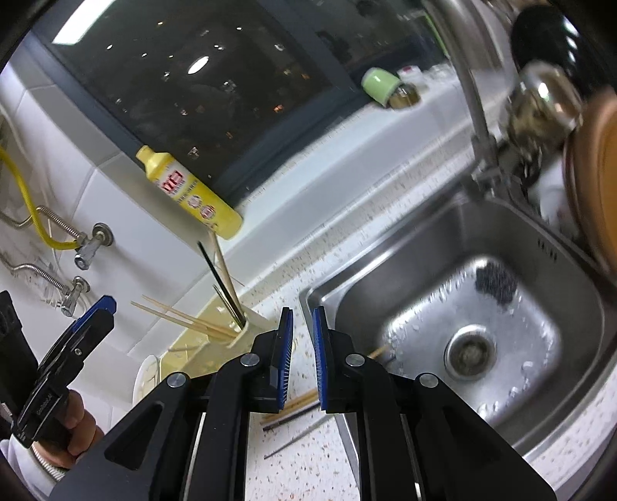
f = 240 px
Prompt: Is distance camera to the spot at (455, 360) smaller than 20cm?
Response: No

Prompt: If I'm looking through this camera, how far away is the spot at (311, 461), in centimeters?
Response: Maybe 23.4cm.

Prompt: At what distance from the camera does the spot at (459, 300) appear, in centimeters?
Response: I'd say 41.5cm.

